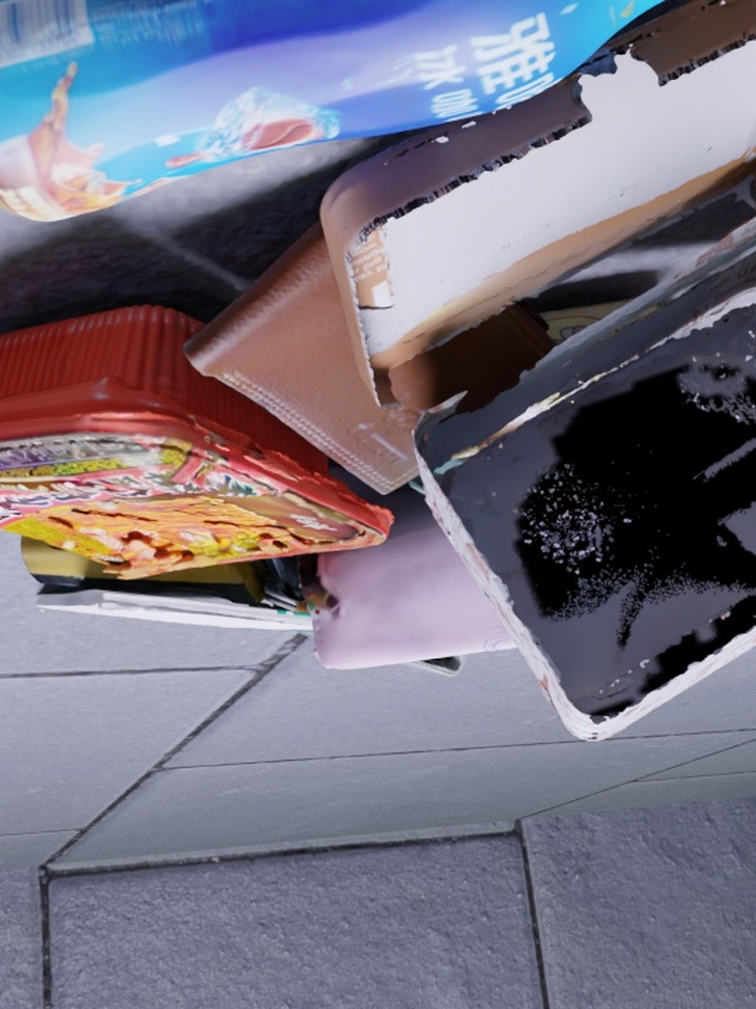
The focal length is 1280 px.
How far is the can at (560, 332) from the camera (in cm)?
57.3
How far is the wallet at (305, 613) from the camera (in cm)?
90.2
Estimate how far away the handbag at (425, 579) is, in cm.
66.4
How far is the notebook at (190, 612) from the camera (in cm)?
79.9
